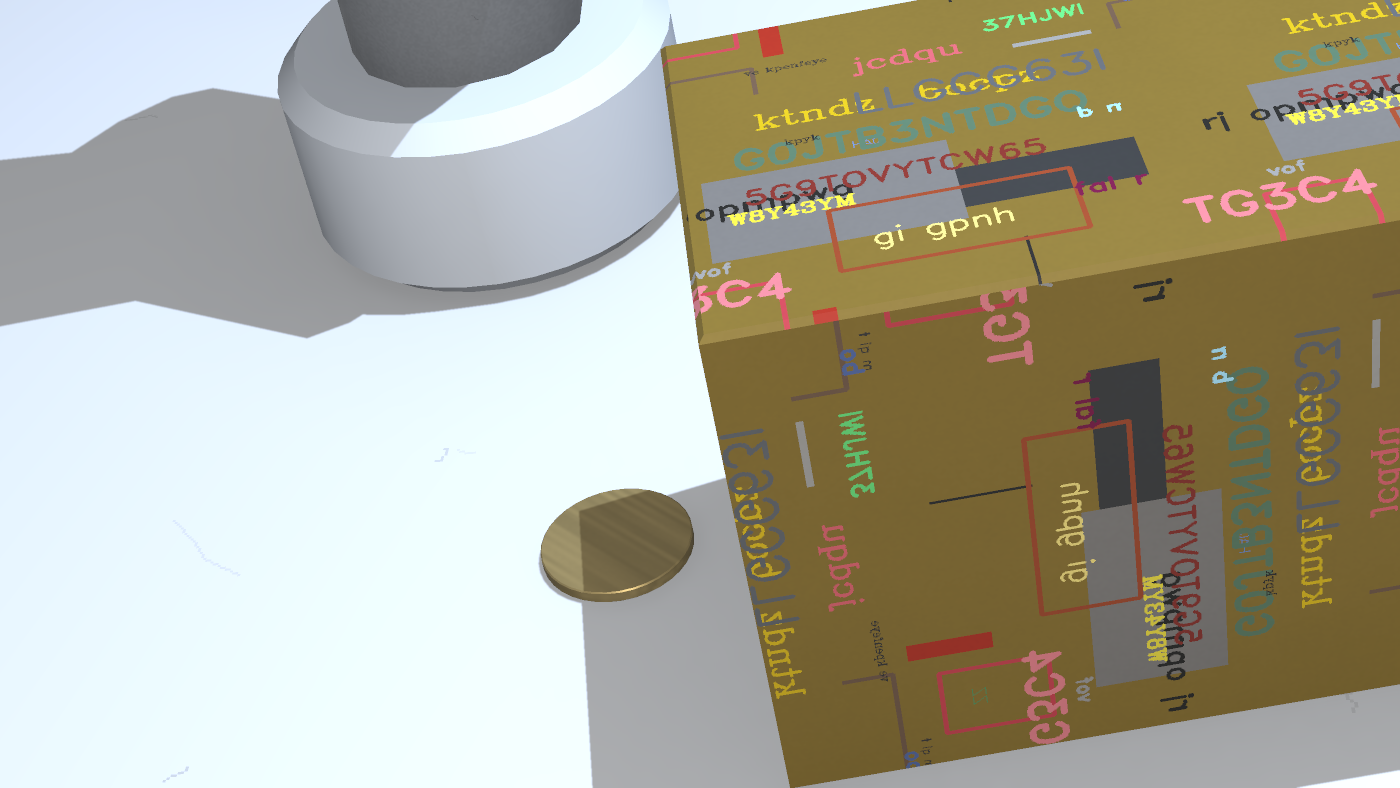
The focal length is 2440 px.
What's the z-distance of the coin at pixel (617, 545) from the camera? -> 0.364 m
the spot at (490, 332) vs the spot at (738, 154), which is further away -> the spot at (490, 332)
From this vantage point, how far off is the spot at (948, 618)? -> 0.306 m
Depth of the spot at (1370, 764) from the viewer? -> 0.311 m
